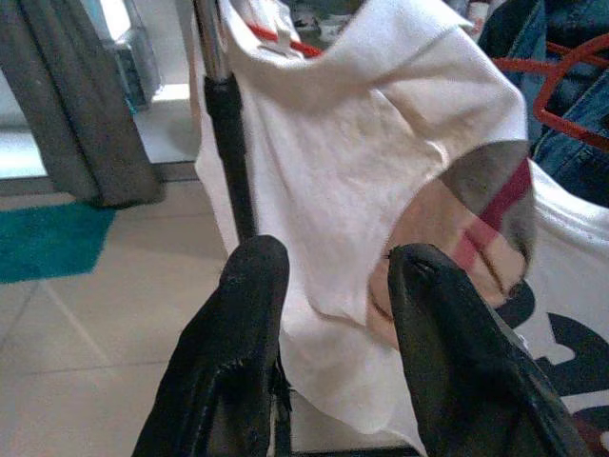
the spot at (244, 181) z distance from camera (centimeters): 37.7
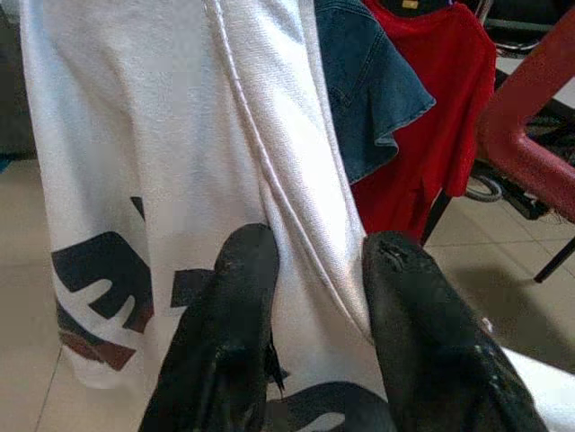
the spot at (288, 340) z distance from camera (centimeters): 10.1
